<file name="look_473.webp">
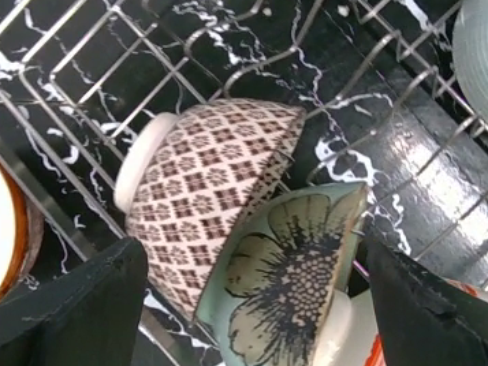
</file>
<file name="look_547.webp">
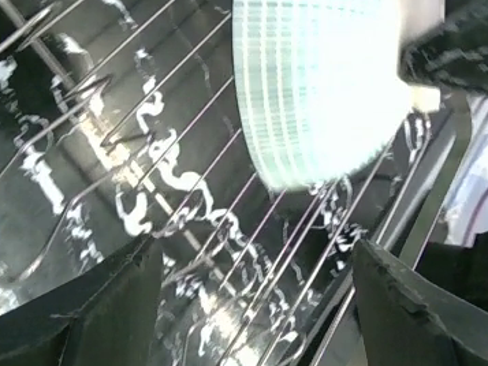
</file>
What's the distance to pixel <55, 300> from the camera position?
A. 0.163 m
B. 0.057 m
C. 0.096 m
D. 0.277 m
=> C
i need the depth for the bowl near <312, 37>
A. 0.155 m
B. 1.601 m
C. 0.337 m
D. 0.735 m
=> A
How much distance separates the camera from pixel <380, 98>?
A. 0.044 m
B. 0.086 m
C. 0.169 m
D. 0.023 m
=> C
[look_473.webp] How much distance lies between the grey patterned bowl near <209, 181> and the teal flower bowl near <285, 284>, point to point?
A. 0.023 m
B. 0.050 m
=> B
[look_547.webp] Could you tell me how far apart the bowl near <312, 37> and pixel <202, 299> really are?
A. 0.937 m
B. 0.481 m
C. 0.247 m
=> C
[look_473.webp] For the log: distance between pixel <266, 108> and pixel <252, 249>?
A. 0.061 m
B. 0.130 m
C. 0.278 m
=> A
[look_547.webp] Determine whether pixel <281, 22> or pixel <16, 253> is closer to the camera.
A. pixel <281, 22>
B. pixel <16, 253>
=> A
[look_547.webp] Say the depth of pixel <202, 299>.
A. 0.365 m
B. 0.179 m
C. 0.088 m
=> A
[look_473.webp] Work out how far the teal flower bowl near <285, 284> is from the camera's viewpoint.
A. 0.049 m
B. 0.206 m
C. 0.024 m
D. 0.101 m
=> B
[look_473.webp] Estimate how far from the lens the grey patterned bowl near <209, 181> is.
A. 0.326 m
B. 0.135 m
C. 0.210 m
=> C
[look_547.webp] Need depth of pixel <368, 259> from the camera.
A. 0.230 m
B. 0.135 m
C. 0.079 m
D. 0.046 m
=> B
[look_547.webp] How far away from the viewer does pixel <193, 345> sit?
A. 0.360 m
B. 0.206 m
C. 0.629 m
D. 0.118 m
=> A
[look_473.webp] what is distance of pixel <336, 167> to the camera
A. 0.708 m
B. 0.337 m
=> B
